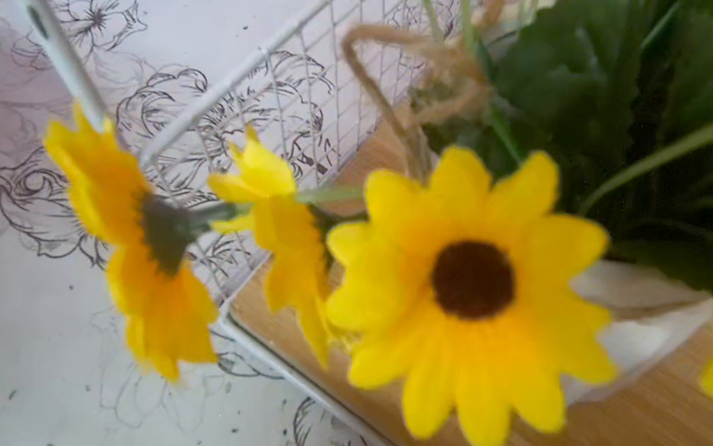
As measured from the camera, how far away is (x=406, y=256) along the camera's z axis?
0.217 ft

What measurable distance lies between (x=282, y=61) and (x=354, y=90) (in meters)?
0.039

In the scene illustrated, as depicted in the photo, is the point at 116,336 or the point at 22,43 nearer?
the point at 116,336

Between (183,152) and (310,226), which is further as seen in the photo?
(183,152)

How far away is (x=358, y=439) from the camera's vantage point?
0.550ft

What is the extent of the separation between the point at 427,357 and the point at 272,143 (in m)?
0.176

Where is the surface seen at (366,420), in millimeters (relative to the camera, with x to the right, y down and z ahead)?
(4, 59, 166)

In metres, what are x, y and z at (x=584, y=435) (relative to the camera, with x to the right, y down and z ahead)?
(0.072, 0.062, 0.155)

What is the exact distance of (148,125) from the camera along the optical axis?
0.236 m

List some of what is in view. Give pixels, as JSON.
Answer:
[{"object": "pot", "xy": [640, 327]}]

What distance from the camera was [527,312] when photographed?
0.210ft

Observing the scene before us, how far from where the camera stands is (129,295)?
0.062m

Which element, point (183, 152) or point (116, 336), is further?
point (183, 152)

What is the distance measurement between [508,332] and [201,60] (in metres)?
0.230

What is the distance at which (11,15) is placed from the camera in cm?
27.3

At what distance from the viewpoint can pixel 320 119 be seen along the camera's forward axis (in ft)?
0.779

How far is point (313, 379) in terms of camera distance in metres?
0.172

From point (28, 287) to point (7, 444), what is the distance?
5.2 cm
